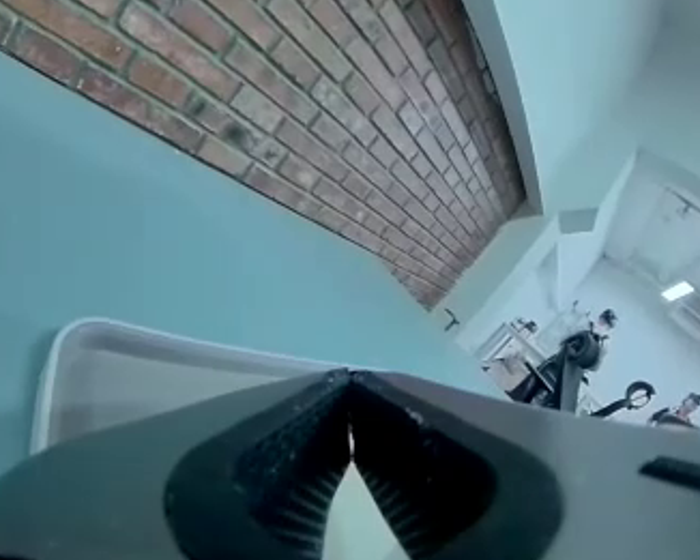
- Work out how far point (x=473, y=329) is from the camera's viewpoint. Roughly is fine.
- 189 centimeters
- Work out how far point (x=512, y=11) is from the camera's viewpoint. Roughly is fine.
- 56 centimeters
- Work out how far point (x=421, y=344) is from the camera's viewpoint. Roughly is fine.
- 65 centimeters
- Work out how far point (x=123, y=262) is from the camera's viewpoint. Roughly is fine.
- 24 centimeters
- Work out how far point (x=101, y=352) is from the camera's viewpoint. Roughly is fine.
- 16 centimeters
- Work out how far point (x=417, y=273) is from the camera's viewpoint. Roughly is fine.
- 144 centimeters
